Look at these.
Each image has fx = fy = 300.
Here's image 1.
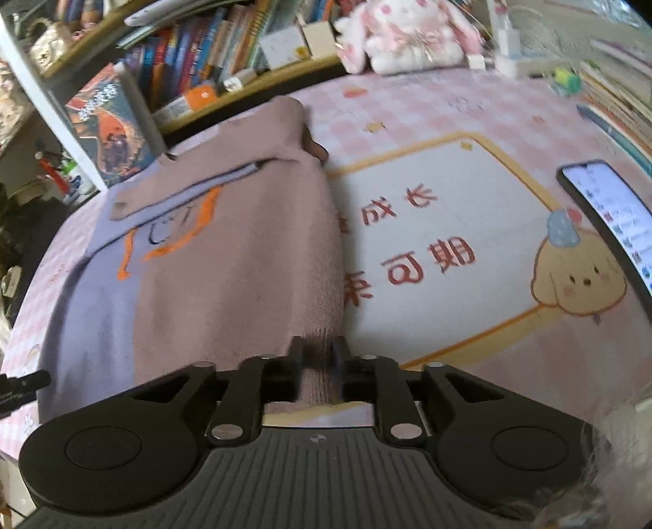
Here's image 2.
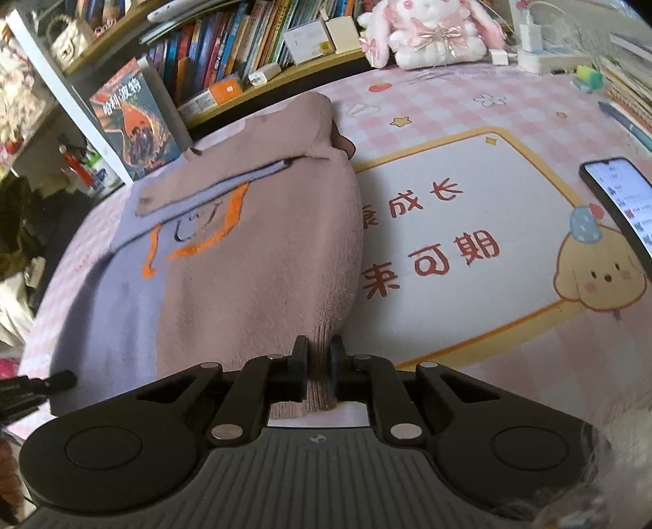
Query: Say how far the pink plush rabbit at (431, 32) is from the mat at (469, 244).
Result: ~15.3 in
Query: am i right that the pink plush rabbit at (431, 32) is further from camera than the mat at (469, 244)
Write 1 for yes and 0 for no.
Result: 1
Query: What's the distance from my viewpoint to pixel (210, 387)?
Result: Looks like 3.0 in.
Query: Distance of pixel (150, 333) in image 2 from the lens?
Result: Somewhere near 8.5 in.
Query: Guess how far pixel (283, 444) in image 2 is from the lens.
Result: Somewhere near 2.1 in.
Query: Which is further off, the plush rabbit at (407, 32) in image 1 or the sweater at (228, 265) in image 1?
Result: the plush rabbit
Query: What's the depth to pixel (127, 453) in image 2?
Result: The camera is 1.7 in from pixel (127, 453) in image 2.
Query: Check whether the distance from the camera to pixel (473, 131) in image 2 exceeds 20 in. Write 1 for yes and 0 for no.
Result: 0
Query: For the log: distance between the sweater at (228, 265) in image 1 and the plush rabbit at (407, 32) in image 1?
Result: I get 17.4 in.
